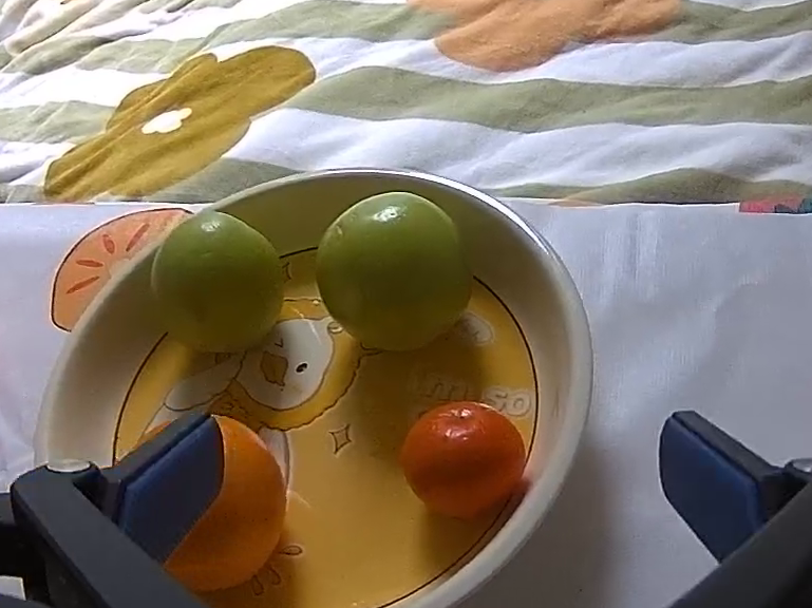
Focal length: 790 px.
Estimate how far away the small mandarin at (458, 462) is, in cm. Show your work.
Actual span ≈ 3.7 cm
Edges: (409, 484), (522, 435)
Span in pixels = √((522 - 409)² + (484 - 435)²) = 123 px
Depth = focal length · actual span / span in pixels = 790 · 3.7 / 123 = 23.8 cm
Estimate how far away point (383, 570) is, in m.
0.232
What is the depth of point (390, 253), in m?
0.266
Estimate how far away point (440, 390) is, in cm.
27.6
